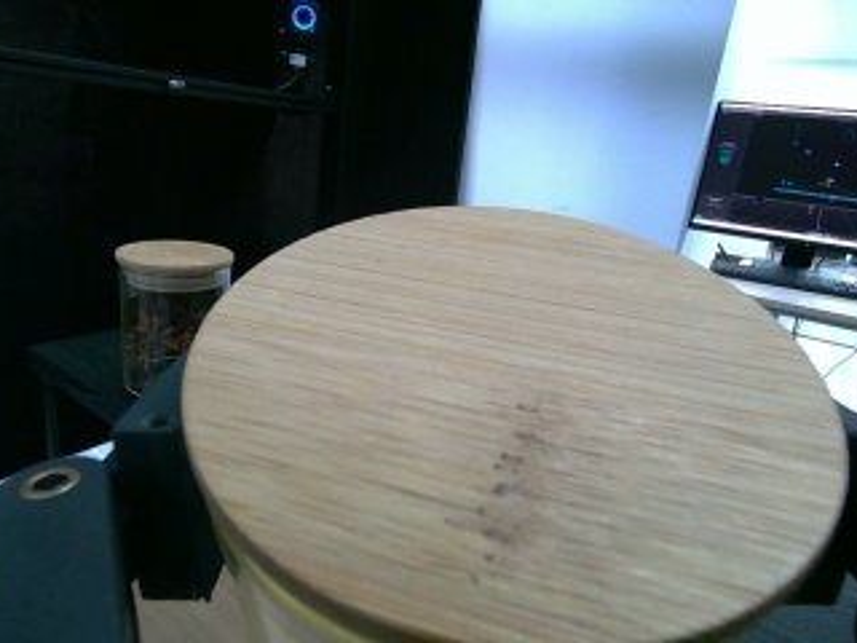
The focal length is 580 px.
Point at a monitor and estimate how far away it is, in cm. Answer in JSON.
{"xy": [836, 180], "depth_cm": 152.5}
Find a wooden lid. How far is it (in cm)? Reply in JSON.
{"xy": [544, 470], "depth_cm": 6.0}
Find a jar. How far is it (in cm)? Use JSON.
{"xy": [172, 271], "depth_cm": 32.9}
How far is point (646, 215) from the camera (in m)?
1.703
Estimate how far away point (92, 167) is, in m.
1.226
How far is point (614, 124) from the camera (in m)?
1.690
